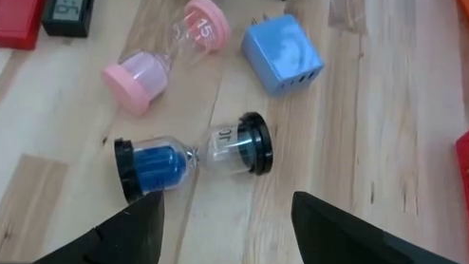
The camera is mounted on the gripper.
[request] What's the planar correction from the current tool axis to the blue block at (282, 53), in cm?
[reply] To center the blue block at (282, 53) on the tool axis, the gripper moves 5.5 cm to the right and 4.2 cm up.
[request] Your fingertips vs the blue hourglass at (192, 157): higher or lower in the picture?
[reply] In the picture, the fingertips appear lower than the blue hourglass at (192, 157).
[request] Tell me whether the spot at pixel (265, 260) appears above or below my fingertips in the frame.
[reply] The spot at pixel (265, 260) appears below the fingertips in the frame.
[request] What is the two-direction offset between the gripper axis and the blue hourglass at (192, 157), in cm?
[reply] Move 1.6 cm to the left and 2.4 cm down.
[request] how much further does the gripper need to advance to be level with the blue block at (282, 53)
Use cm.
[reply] About 16.3 cm.
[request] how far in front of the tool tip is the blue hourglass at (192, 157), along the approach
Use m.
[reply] About 0.105 m.
